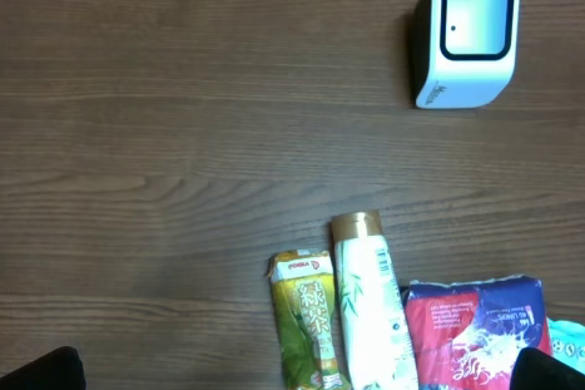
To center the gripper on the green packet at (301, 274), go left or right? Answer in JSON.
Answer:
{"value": "right"}
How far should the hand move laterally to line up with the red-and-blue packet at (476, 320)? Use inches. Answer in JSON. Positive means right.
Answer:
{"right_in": 6.5}
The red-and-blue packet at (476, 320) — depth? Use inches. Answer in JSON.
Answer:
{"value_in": 14.2}
